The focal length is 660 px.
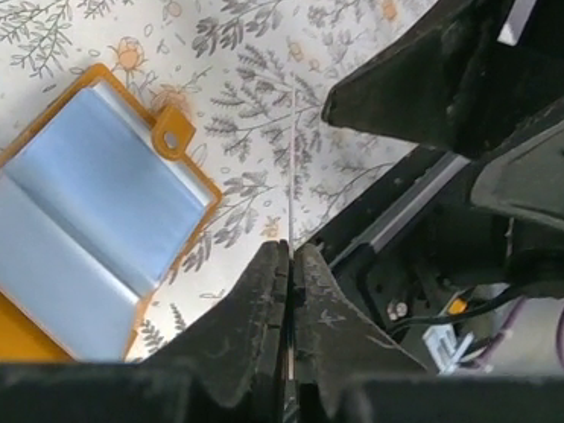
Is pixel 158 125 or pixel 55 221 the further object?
pixel 158 125

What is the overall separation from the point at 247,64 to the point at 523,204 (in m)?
0.268

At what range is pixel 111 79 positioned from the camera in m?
0.346

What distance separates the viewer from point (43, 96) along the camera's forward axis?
325 millimetres

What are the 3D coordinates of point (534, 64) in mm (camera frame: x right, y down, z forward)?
(96, -56, 244)

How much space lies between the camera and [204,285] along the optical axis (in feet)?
1.228

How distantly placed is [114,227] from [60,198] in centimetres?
3.1

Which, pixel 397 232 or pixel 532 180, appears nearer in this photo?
pixel 532 180

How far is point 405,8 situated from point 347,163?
17.2 cm

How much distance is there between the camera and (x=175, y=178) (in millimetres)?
354

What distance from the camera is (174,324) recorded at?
1.170 feet

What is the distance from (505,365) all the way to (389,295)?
17.4 centimetres

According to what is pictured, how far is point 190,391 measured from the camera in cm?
3.9

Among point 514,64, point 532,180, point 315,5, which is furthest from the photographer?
point 315,5

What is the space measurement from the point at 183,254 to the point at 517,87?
201 mm

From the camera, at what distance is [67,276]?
0.295 meters

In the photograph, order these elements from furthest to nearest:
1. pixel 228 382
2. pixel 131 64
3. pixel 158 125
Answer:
1. pixel 131 64
2. pixel 158 125
3. pixel 228 382

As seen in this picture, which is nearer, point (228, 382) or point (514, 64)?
point (228, 382)

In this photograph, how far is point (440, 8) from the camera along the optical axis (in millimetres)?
241

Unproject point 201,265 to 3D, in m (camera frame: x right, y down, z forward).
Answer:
(-0.045, 0.030, 0.374)

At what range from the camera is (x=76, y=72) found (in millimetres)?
339

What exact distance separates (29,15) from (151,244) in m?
0.130

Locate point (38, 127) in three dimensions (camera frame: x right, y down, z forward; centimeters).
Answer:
(-11.8, -4.1, 31.8)
